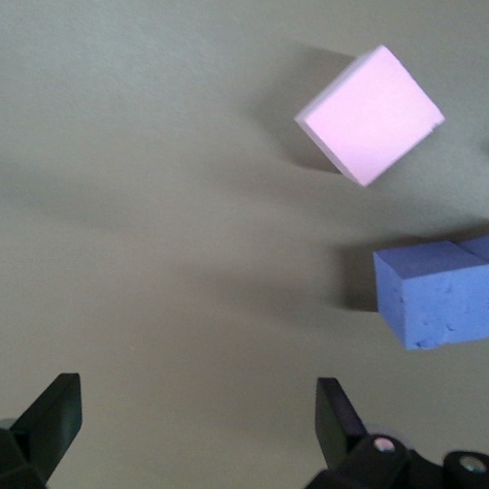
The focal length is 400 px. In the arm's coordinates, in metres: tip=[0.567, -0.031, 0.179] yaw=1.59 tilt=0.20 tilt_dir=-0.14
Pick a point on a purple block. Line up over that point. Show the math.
Purple block: at (432, 285)
Where the gripper would land: (218, 257)
Error right in the image ≈ 0.154 m
Error up in the image ≈ -0.003 m
Image right, in the arm's axes = (cos(yaw), sin(yaw)) = (cos(1.59), sin(1.59)) = (-0.019, 1.000)
Image up, in the arm's axes = (-sin(yaw), cos(yaw)) = (-1.000, -0.019)
Move = error right × image right + error up × image up = 0.154 × (-0.019, 1.000) + (-0.003) × (-1.000, -0.019) = (0.000, 0.154) m
Target = tip + move = (0.567, -0.031) + (0.000, 0.154) = (0.567, 0.123) m
Length of the move = √(0.000² + 0.154²) = 0.154 m
Lined up to begin with (within 0.02 m)? 0.154 ≥ 0.02, so no
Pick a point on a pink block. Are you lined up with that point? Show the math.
Pink block: at (370, 117)
Where the gripper would land: (218, 257)
Error right in the image ≈ 0.100 m
Error up in the image ≈ 0.112 m
Image right, in the arm's axes = (cos(yaw), sin(yaw)) = (cos(1.59), sin(1.59)) = (-0.019, 1.000)
Image up, in the arm's axes = (-sin(yaw), cos(yaw)) = (-1.000, -0.019)
Move = error right × image right + error up × image up = 0.100 × (-0.019, 1.000) + 0.112 × (-1.000, -0.019) = (-0.114, 0.098) m
Target = tip + move = (0.567, -0.031) + (-0.114, 0.098) = (0.453, 0.067) m
Length of the move = √((-0.114)² + 0.098²) = 0.150 m
Lined up (within 0.02 m)? 0.150 ≥ 0.02, so no
